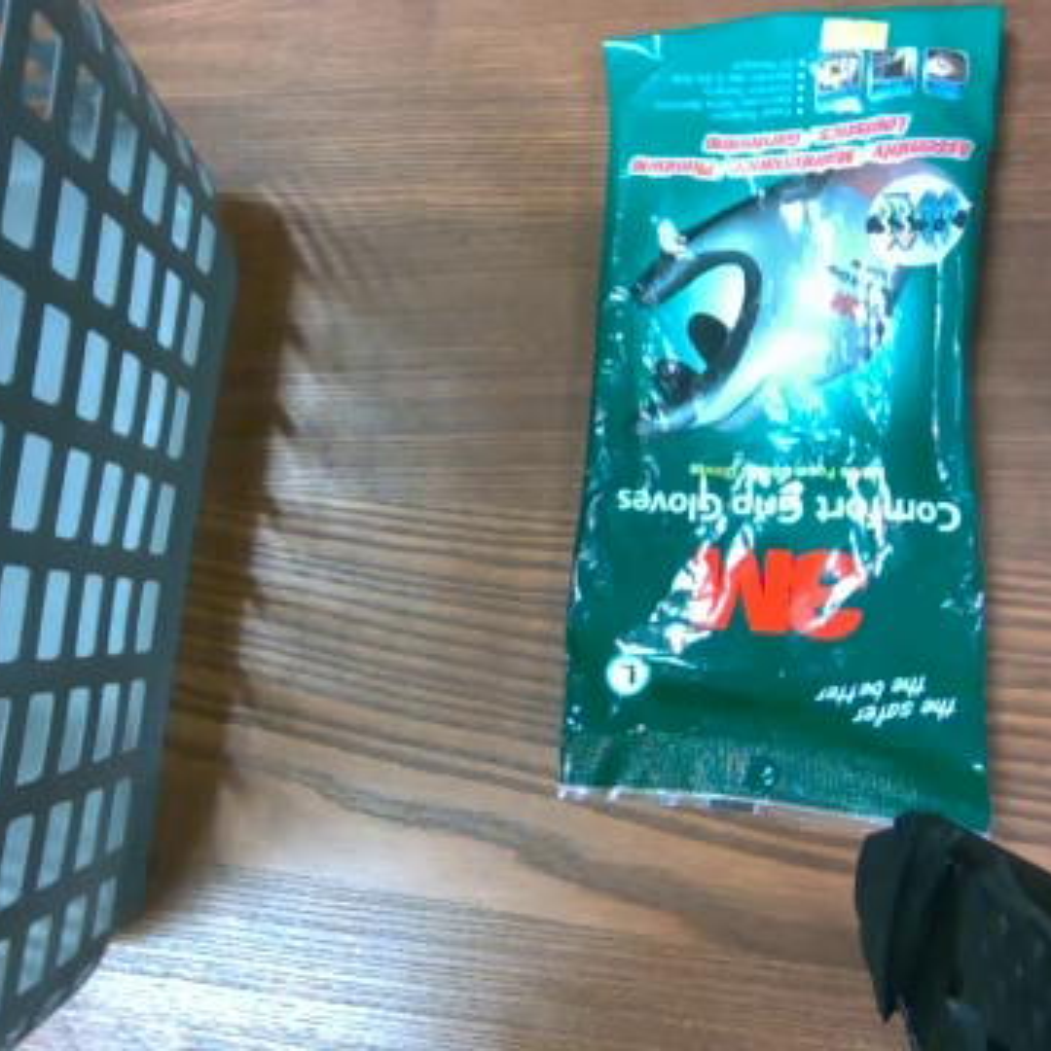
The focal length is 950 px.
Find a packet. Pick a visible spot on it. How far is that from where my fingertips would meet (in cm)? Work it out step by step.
Where the fingertips would meet: at (418, 863), depth ≈ 9.5 cm
Packet: at (780, 570), depth ≈ 33.1 cm
Forward = object depth - fingertip depth = 33.1 - 9.5 = 23.6 cm
Right of the fingertips ≈ 12.4 cm
Down from the fingertips ≈ -1.9 cm
Total distance = √(forward² + right² + down²) = √(23.6² + 12.4² + (-1.9)²) = 26.7 cm
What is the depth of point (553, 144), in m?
0.388
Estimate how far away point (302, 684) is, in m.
0.387
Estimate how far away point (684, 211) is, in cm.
35.4
